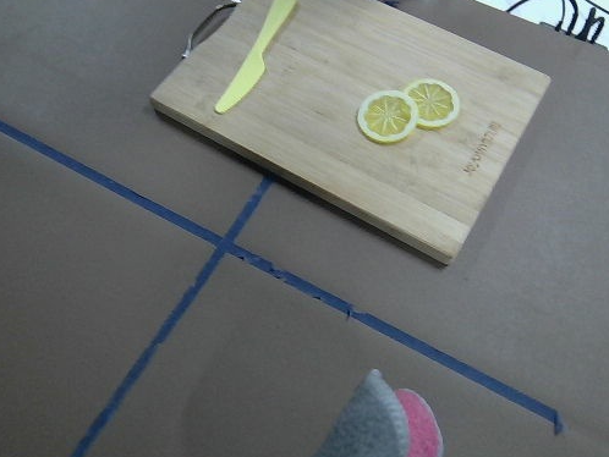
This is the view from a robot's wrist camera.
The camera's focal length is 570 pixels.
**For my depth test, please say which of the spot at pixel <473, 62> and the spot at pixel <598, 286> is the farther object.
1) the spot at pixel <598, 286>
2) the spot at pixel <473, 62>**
2

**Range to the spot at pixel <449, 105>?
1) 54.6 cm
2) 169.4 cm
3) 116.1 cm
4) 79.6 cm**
1

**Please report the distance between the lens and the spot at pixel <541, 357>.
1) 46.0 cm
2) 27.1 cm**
1

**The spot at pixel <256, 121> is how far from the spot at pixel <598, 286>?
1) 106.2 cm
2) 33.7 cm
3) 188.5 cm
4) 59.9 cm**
2

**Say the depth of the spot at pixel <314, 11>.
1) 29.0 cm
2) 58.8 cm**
2

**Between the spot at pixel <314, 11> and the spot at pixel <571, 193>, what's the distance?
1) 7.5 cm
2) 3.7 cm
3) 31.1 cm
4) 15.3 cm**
3

